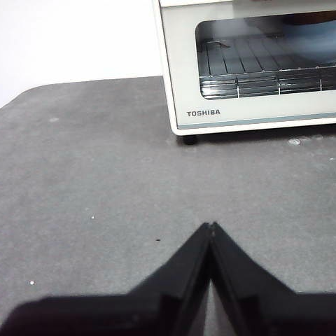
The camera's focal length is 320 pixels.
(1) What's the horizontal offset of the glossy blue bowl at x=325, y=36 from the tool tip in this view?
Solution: Right: 12.9 cm
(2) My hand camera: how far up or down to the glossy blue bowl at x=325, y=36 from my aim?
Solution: Up: 8.5 cm
